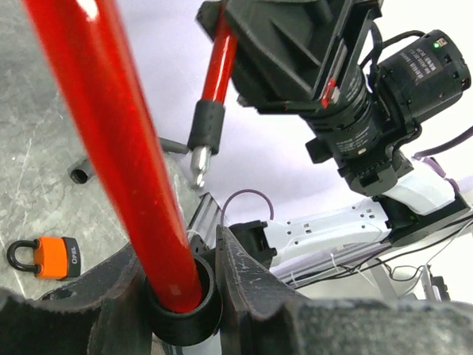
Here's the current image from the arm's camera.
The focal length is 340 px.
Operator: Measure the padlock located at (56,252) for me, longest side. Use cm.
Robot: approximately 7.1 cm
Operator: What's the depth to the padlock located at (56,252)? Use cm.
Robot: approximately 35.2 cm
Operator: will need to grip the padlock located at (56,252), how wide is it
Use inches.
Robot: approximately 1.6 in
